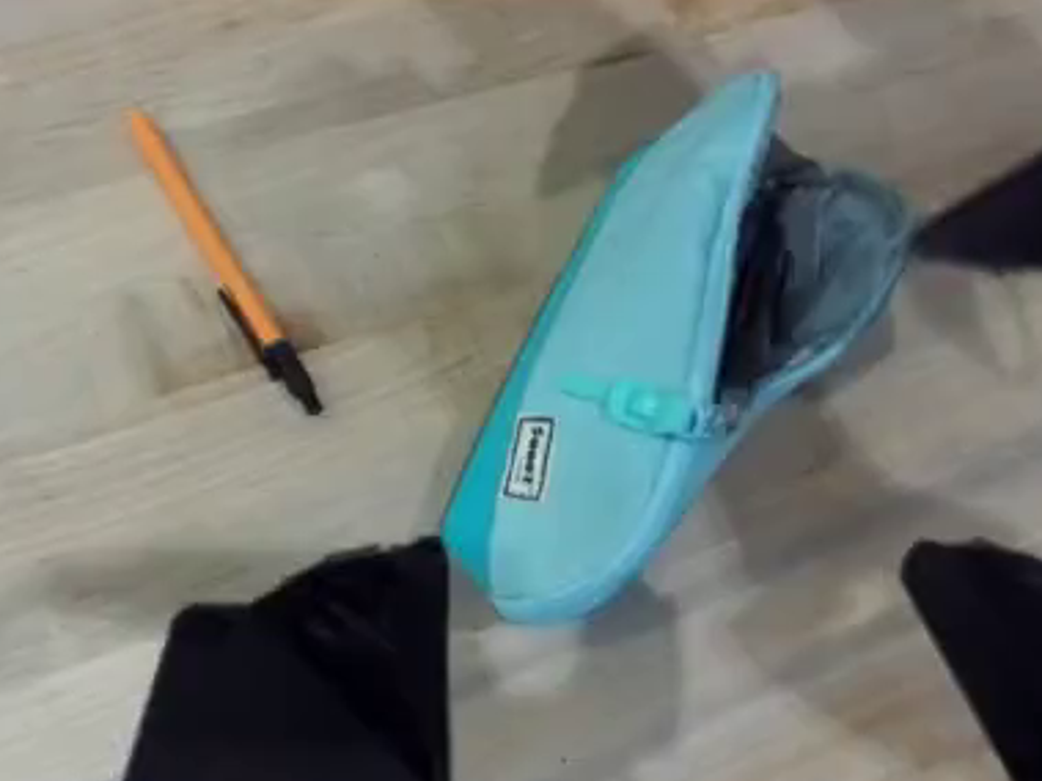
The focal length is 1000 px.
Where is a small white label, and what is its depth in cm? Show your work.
Pixel: (531, 449)
Endpoints: (522, 499), (536, 418)
Size in pixels = √((536 − 522)² + (499 − 418)²) = 82 px
True size ≈ 3.2 cm
Distance = focal length × true size ÷ size in pixels = 1000 × 3.2 ÷ 82 = 39.0 cm
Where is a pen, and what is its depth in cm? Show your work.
Pixel: (246, 303)
Endpoints: (129, 118), (311, 413)
Size in pixels = √((311 − 129)² + (413 − 118)²) = 347 px
True size ≈ 14.3 cm
Distance = focal length × true size ÷ size in pixels = 1000 × 14.3 ÷ 347 = 41.2 cm
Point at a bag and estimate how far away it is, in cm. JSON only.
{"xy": [727, 279], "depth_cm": 35.7}
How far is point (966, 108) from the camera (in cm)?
50.3
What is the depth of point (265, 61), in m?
0.432
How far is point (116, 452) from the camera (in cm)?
39.9
